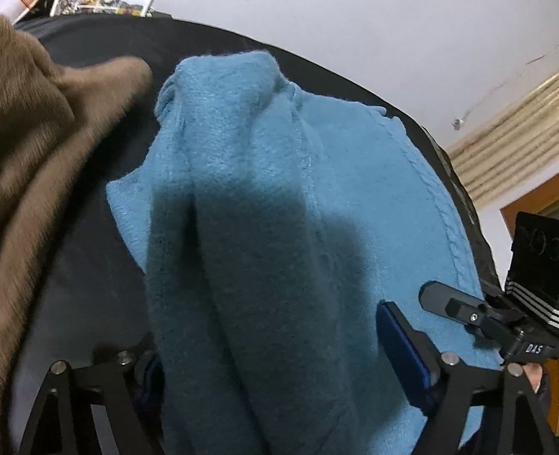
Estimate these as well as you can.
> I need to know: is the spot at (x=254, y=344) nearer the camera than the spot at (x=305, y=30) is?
Yes
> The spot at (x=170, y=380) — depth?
68 mm
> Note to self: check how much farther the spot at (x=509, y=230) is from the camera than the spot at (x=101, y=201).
771 mm
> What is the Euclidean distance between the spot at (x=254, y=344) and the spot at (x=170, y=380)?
32 mm
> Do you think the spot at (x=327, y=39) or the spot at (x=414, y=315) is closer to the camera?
The spot at (x=414, y=315)
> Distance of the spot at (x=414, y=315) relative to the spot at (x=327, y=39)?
888 mm
